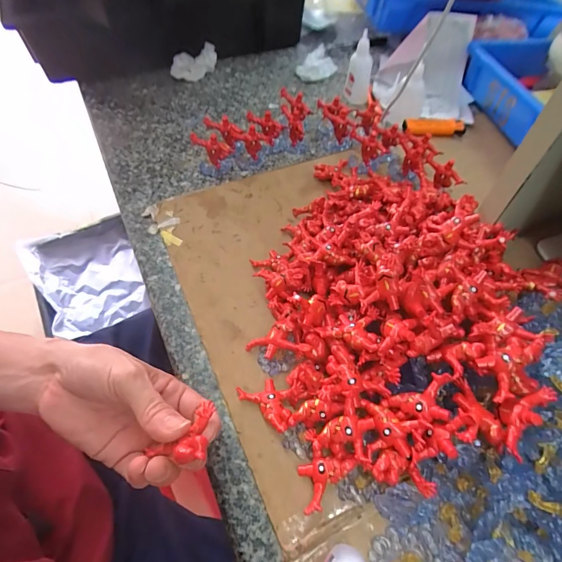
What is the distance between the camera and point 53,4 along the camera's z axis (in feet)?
1.564

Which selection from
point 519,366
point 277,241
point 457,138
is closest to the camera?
point 519,366

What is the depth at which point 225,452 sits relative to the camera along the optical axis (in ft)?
0.888

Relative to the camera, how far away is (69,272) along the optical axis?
1.049 m

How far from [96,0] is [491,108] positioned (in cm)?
52.5

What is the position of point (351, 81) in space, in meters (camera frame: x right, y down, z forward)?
(0.104, -0.295, 0.540)

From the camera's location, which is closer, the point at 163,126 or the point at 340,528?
the point at 340,528

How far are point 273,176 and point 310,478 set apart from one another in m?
0.316

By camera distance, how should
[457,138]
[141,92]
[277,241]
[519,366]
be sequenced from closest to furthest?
[519,366] < [277,241] < [457,138] < [141,92]

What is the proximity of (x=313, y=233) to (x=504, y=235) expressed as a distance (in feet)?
0.528

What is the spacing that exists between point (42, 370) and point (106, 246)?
3.085ft

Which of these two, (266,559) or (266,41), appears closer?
(266,559)

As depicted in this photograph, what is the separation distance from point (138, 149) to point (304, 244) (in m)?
0.269

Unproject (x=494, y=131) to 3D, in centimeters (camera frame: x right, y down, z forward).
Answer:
(29.5, -20.6, 50.3)

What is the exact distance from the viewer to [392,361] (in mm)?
271

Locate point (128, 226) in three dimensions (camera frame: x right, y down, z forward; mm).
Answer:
(-166, -59, 397)

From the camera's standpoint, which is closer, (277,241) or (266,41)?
(277,241)

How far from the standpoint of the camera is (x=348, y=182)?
40.3 centimetres

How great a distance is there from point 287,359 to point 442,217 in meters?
0.190

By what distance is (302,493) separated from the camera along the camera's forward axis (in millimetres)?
253

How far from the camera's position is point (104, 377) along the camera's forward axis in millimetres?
229

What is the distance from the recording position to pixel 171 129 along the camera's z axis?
0.495 metres

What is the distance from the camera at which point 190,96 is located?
0.541 m
